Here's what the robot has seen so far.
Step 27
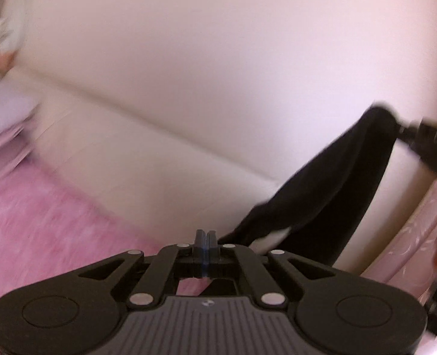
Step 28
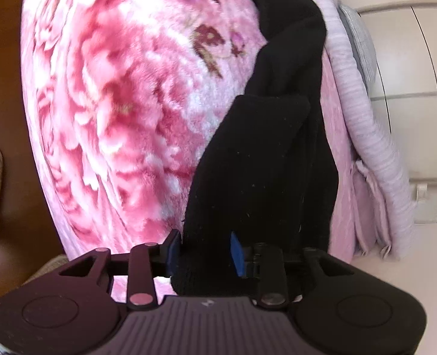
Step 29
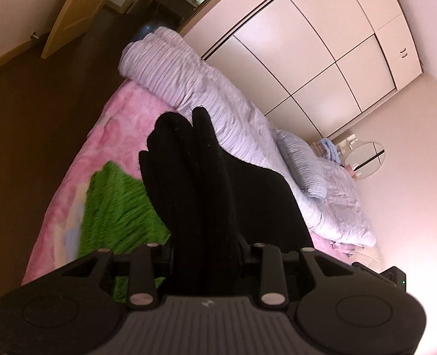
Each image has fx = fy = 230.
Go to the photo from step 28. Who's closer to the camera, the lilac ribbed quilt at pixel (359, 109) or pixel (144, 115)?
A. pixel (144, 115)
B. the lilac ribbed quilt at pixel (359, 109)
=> A
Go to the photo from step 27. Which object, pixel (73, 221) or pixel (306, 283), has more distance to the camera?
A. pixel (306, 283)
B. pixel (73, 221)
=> B
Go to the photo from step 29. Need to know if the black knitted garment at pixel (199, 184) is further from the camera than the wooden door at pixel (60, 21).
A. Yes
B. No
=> B
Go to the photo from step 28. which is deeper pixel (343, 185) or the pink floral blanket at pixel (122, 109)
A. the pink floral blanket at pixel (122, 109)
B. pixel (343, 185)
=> B
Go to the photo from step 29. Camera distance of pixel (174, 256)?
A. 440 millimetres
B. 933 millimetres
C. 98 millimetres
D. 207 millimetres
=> C
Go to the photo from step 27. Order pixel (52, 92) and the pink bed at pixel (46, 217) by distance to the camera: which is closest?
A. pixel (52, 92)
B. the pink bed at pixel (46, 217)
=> B
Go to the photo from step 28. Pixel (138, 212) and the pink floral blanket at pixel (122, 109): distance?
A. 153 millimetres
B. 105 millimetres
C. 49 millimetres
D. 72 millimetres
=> D
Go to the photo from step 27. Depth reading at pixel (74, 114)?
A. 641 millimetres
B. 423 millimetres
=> A
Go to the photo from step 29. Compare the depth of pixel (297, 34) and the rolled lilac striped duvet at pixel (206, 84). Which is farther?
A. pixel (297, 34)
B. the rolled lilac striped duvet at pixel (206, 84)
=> A
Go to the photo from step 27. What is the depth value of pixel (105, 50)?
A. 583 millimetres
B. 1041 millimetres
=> A
